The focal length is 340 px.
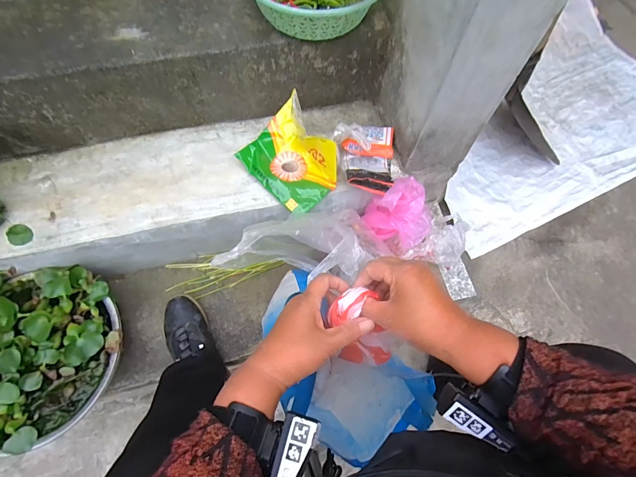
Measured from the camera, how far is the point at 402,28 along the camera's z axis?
26.46 inches

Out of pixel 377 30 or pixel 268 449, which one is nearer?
pixel 268 449

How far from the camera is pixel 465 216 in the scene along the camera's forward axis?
1.045m

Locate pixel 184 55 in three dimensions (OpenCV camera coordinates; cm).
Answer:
(-26.2, -35.8, 66.2)

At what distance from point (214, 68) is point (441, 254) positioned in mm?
652

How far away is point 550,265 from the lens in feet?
3.395

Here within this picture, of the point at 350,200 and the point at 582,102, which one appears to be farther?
the point at 582,102

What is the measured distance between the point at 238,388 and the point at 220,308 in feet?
1.729

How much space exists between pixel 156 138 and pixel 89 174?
167 millimetres

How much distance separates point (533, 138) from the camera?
3.242 ft

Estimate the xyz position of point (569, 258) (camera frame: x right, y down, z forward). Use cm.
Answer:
(77.9, 6.1, 104.5)

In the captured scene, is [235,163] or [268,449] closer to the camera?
[268,449]

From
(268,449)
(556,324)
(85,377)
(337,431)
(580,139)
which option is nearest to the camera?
(268,449)

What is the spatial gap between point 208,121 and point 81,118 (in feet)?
0.861

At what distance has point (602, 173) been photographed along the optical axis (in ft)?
3.747

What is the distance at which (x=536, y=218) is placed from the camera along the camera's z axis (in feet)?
3.553

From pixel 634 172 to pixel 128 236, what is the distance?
1547mm

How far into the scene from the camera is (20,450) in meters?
0.592

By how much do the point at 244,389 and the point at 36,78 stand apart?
0.710 m

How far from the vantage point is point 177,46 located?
66.9 cm

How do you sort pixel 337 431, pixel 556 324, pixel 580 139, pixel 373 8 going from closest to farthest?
pixel 337 431 < pixel 373 8 < pixel 556 324 < pixel 580 139

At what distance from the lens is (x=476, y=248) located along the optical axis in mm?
1028

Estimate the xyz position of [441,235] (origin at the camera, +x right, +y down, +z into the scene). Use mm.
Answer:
(291, -8, 797)
